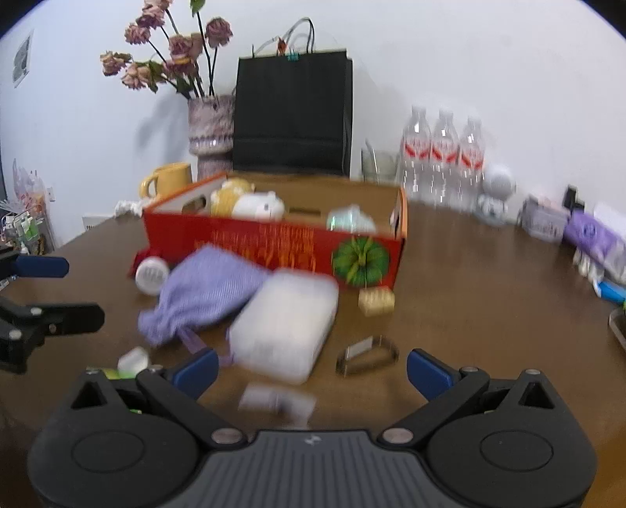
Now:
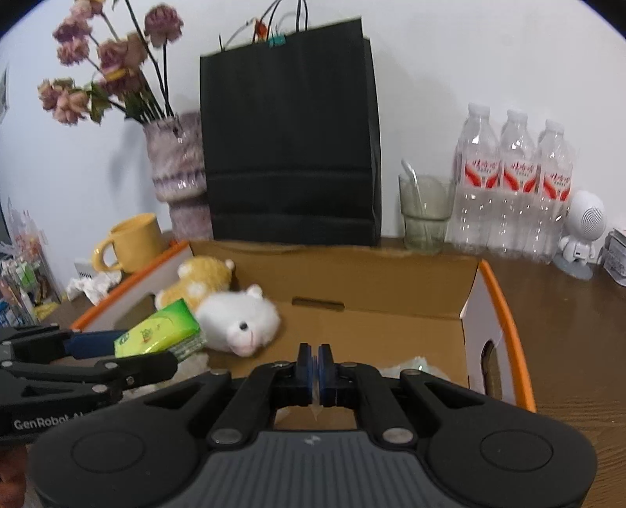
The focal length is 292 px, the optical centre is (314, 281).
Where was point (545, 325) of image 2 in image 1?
[452, 235]
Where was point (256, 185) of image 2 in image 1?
[268, 147]
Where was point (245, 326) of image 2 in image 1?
[267, 207]
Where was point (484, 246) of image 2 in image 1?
[421, 201]
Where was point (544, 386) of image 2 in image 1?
[442, 254]
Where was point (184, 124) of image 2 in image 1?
[221, 102]
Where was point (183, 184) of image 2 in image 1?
[214, 143]
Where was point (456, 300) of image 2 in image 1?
[387, 211]
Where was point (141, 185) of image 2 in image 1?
[167, 147]
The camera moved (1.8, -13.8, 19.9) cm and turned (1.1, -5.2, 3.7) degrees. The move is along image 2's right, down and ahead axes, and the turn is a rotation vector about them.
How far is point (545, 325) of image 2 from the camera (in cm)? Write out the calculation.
Match in image 1: (452, 235)
Lens distortion: too large to triangulate
Depth ≈ 24.9 cm
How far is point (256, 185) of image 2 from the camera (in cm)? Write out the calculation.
Match in image 1: (268, 147)
Lens distortion: too large to triangulate
Depth ≈ 39.3 cm
